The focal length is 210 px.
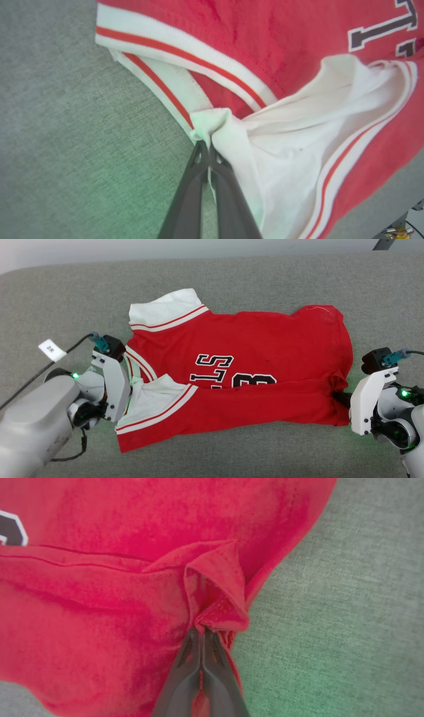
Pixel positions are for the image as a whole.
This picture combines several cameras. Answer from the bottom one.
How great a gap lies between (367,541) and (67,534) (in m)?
0.142

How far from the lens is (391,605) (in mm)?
92

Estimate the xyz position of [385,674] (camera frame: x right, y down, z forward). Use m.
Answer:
(0.073, 0.032, 0.091)

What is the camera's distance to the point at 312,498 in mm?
89

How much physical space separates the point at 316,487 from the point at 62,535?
12.3 cm

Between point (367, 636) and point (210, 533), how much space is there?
8.0 cm

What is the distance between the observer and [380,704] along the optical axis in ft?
0.301

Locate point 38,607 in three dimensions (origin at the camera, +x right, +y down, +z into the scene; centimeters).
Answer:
(-9.4, 0.6, 10.8)

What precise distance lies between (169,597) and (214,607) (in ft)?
0.070

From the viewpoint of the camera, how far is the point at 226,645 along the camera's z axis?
3.59 inches

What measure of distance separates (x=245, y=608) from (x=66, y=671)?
0.098 meters

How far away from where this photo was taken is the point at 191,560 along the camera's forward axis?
91 millimetres

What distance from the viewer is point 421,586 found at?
9.1 centimetres

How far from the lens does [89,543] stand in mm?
104

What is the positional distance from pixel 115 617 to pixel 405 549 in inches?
5.23

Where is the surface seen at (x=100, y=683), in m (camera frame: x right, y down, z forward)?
(-0.056, 0.043, 0.102)

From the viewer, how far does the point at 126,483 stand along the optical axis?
10.0cm

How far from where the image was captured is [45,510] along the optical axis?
105 millimetres
